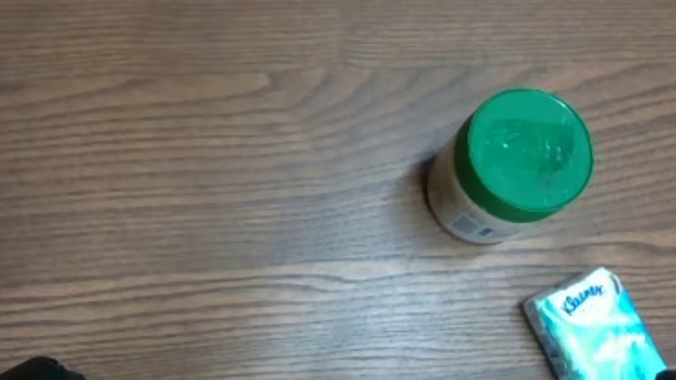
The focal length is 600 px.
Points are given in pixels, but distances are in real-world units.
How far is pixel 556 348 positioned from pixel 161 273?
0.23 metres

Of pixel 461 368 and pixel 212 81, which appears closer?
pixel 461 368

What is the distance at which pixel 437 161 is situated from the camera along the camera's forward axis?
34.1 centimetres

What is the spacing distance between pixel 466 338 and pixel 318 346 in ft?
0.28

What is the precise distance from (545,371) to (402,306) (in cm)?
9.2

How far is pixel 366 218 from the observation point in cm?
35.8

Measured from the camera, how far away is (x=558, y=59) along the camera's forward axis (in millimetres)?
400

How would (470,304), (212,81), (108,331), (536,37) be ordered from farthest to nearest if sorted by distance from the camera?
(536,37) → (212,81) → (470,304) → (108,331)

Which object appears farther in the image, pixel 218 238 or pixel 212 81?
pixel 212 81

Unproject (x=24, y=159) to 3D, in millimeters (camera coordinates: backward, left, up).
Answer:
(-349, 181, 17)

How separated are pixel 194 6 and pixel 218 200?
0.430 ft

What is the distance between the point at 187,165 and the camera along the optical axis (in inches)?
14.04

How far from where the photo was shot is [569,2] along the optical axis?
41.4 cm

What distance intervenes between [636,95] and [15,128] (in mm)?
398

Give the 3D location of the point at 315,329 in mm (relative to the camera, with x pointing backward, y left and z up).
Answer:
(-337, 13, -79)

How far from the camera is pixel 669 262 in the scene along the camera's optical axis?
0.37m

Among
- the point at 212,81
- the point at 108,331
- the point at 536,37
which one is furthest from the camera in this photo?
the point at 536,37

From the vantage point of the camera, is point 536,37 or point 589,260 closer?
point 589,260

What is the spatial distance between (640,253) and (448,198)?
0.14 m

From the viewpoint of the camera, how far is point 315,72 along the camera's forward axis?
1.251 feet

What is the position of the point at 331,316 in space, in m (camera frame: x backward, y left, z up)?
(-0.340, 0.003, -0.072)

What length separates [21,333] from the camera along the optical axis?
323mm

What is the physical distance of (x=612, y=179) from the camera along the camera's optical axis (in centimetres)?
37.9
